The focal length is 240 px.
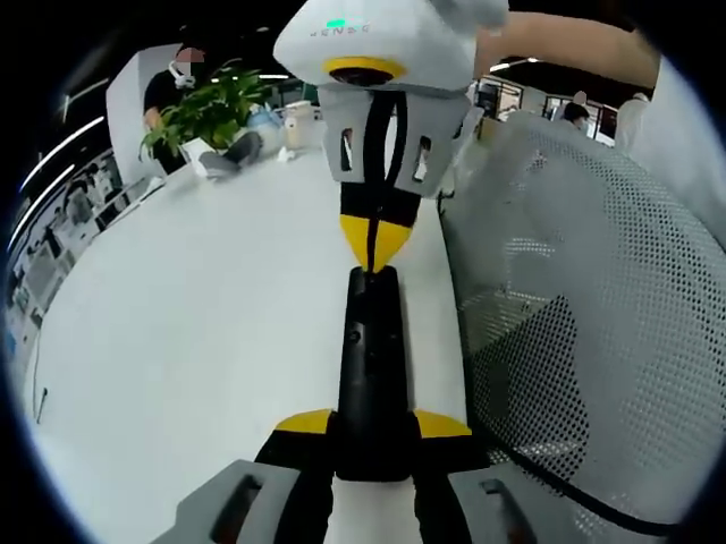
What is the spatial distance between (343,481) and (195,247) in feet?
1.05

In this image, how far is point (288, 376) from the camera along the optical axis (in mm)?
146

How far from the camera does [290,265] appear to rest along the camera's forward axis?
0.723 ft

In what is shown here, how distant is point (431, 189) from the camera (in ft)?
0.42

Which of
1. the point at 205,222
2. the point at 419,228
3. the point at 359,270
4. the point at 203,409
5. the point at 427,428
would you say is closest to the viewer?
the point at 427,428

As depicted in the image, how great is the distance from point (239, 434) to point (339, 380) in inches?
3.10

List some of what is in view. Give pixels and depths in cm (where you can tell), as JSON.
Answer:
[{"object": "mesh chair", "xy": [590, 340]}, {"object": "plant", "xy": [210, 108]}, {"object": "black remote", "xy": [369, 373], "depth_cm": 13.4}]

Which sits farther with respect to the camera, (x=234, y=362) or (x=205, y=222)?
(x=205, y=222)

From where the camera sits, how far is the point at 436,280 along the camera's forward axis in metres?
0.20

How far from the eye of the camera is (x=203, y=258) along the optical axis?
0.23 m

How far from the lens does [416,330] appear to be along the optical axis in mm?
169

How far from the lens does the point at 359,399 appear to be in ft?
0.38

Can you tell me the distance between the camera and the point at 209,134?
393 millimetres

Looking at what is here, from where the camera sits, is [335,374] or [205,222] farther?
[205,222]

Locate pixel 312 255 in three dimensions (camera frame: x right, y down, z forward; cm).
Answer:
(-6.4, -3.6, 23.0)

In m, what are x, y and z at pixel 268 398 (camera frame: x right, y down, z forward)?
(-0.071, 0.069, 0.134)

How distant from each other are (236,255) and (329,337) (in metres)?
0.16

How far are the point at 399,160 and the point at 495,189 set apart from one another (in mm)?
112
